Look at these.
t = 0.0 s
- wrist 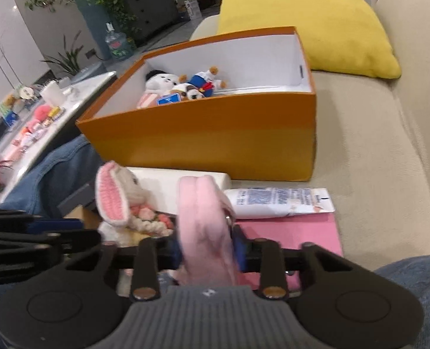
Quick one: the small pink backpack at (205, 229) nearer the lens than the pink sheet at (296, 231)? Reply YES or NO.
YES
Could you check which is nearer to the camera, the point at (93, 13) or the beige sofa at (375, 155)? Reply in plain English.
The beige sofa at (375, 155) is nearer.
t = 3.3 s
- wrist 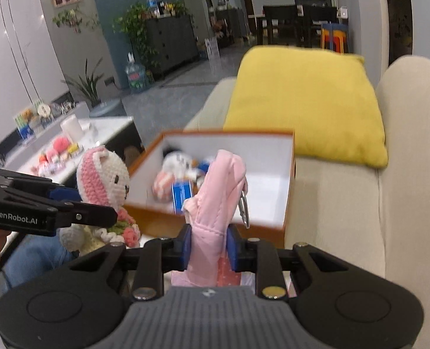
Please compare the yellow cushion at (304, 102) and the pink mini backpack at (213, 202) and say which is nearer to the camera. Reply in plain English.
The pink mini backpack is nearer.
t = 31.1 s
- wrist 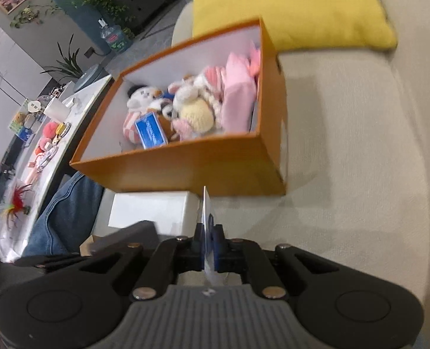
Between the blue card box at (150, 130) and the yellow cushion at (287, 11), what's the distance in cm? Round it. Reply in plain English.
33 cm or so.
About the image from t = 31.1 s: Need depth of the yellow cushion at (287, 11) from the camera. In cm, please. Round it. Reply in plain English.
The camera is 30 cm from the yellow cushion at (287, 11).
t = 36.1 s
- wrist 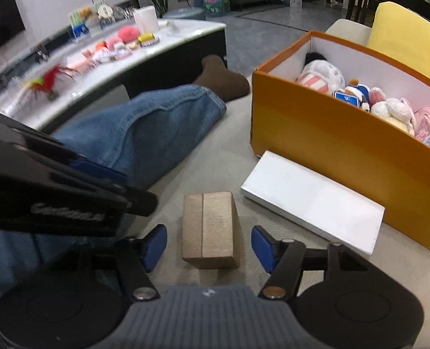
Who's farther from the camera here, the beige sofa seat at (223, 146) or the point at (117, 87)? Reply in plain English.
The more distant is the point at (117, 87).
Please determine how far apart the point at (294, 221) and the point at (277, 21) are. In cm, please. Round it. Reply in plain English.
Somewhere around 261 cm.
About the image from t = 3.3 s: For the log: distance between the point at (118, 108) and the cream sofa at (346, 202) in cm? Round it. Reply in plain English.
Straight line: 133 cm.
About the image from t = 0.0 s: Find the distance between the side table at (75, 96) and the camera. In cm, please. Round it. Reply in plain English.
77 cm, roughly.
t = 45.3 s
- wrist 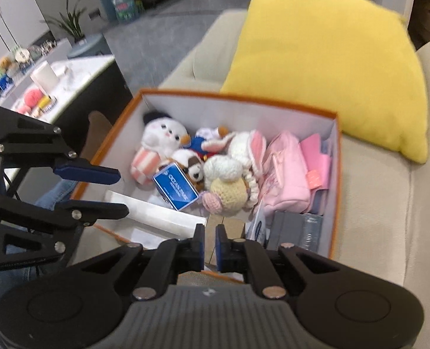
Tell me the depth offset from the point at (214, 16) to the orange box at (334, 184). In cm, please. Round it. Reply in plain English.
My estimate is -152 cm.
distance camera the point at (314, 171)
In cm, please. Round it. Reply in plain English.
About 24 cm.
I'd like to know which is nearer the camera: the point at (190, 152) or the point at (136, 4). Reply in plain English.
It looks like the point at (190, 152) is nearer.
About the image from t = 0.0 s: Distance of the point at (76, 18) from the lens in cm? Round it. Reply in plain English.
171 cm.
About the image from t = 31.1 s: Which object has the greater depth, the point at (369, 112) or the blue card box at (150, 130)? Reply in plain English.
The blue card box at (150, 130) is further away.
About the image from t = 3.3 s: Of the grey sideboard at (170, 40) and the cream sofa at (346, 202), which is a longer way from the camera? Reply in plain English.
The grey sideboard is further.
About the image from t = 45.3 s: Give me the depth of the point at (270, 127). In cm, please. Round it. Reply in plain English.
I'd say 29 cm.
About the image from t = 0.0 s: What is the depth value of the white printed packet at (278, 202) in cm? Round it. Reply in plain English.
The camera is 22 cm from the white printed packet at (278, 202).
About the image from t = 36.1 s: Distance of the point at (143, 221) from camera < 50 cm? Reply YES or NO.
YES
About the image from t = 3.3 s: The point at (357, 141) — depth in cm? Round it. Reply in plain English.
The point at (357, 141) sits about 43 cm away.
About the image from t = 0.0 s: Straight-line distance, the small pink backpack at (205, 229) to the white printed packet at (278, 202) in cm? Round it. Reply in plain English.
The distance is about 12 cm.
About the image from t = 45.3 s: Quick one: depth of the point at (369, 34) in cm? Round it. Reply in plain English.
Its depth is about 28 cm.
